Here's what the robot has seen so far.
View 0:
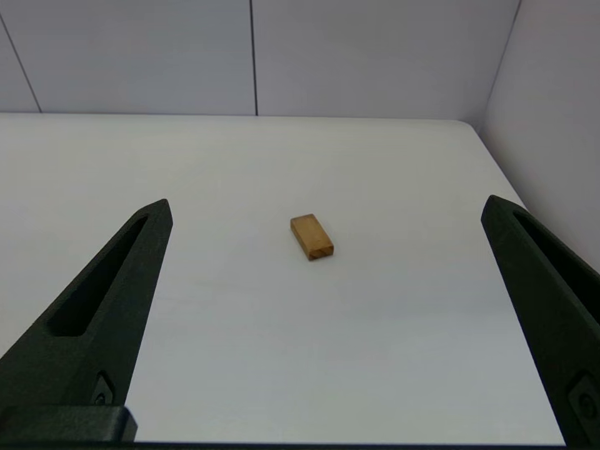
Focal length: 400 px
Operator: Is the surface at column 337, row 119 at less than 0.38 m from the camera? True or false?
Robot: False
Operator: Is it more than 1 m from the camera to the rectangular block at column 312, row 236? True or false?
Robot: False
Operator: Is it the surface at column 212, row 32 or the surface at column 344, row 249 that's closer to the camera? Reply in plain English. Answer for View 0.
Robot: The surface at column 344, row 249, I think.
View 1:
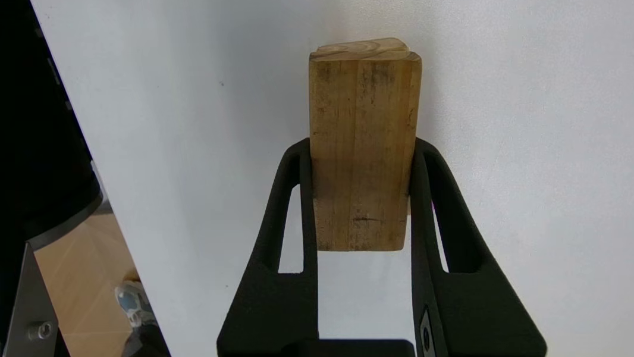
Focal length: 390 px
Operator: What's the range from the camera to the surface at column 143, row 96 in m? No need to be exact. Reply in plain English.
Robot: Around 0.17 m.
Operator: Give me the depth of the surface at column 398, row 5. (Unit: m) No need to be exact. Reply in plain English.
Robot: About 0.15 m.
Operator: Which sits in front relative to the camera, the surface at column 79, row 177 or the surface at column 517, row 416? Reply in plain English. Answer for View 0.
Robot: Going with the surface at column 517, row 416.
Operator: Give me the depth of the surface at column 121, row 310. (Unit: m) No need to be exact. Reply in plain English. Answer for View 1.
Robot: Looks like 1.19 m.
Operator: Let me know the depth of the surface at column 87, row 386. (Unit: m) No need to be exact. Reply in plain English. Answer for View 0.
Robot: Somewhere near 0.07 m.
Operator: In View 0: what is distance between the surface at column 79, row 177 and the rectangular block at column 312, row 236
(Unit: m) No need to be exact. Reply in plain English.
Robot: Somewhere around 0.36 m.
